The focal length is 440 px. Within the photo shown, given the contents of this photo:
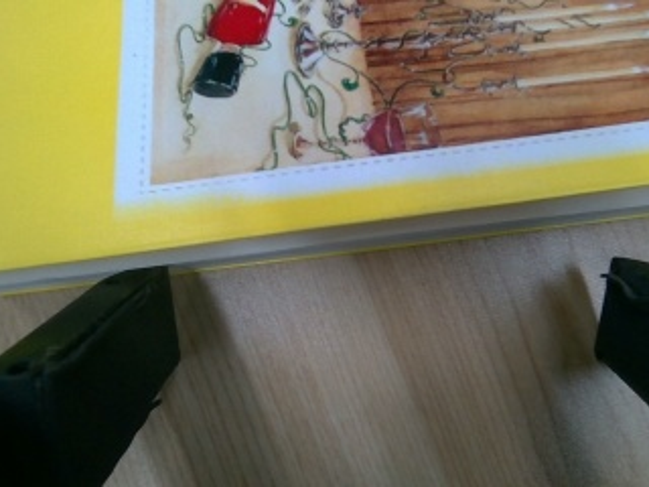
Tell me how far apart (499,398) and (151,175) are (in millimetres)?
90

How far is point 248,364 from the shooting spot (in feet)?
0.322

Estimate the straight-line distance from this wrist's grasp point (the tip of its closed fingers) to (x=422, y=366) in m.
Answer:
0.025

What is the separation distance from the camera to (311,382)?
0.097 metres

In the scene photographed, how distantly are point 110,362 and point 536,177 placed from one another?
8.6 cm

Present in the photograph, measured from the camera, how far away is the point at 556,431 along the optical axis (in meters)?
0.093

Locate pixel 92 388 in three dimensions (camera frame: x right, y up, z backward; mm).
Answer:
(-32, -20, -62)

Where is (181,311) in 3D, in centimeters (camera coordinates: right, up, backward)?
(-3.2, -1.5, -10.0)

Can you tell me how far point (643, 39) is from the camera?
9.7 cm

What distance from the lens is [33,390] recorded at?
0.054 meters

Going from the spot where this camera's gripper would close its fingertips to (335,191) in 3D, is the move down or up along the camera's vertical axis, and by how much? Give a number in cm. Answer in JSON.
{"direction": "up", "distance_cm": 1.9}

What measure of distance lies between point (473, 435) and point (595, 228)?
54 millimetres

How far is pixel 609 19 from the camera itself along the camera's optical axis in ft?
0.322

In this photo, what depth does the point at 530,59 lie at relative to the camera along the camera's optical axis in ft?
0.319

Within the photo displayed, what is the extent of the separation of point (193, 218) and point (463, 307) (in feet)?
0.202

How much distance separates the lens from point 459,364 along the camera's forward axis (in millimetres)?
95

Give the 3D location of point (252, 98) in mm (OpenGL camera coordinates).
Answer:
(-16, 32, -99)

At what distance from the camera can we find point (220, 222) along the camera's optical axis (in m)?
0.093

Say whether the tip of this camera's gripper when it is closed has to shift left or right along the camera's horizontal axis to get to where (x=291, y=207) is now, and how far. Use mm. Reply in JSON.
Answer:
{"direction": "left", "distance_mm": 22}

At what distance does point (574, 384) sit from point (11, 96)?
0.141 meters

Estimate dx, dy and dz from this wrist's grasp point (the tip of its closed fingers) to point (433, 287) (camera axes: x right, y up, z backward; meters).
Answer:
(0.009, -0.001, 0.014)

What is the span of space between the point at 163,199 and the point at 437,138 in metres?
0.060
